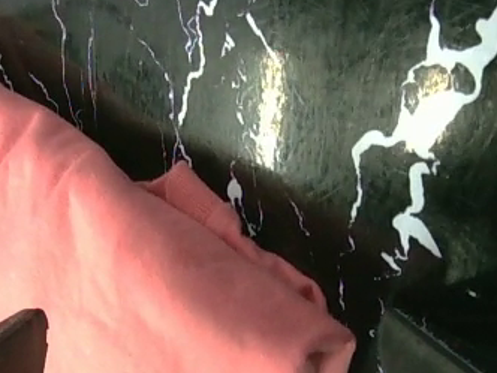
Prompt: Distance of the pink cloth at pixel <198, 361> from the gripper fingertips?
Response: 2 centimeters

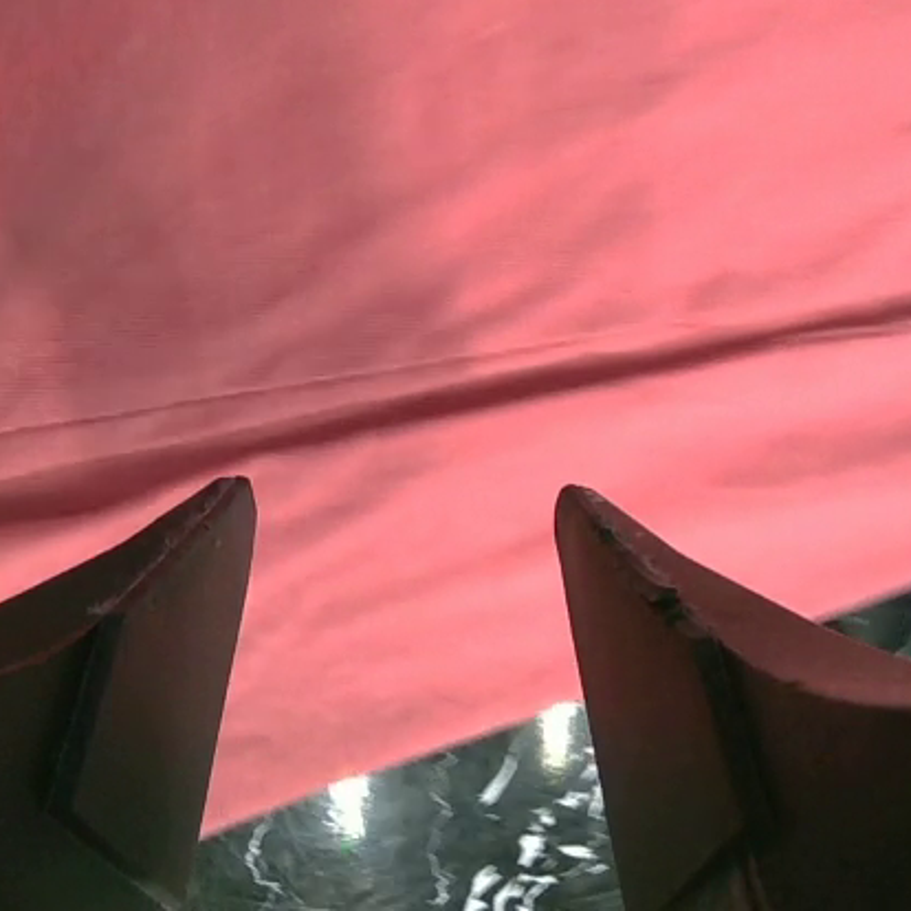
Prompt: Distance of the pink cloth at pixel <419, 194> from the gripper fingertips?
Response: 6 centimeters

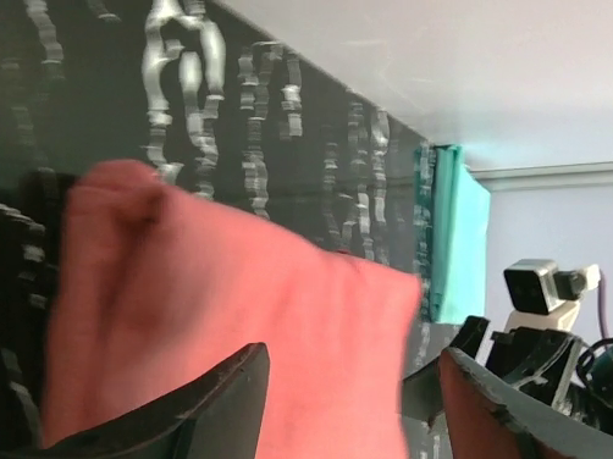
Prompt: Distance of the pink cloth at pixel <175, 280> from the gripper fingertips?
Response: 6 centimeters

